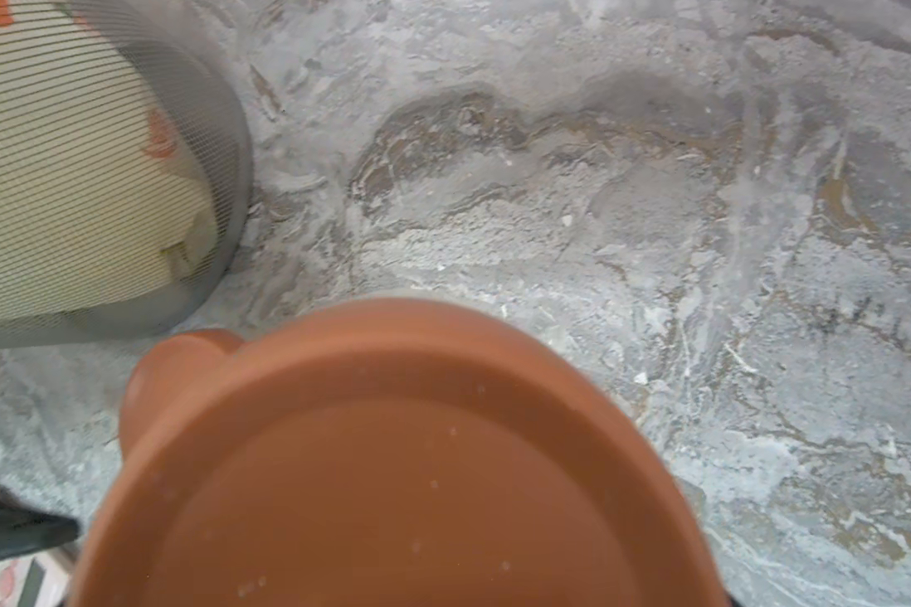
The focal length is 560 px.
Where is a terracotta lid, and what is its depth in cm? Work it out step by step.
Pixel: (396, 564)
Edge pixels: (91, 532), (699, 532)
Apparent span = 699 - 91 = 608 px
Physical span: about 7.1 cm
Distance from the camera = focal length * physical span / apparent span = 560 * 7.1 / 608 = 6.5 cm
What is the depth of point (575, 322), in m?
0.30
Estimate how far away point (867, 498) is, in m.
0.25
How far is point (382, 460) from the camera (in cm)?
6.4
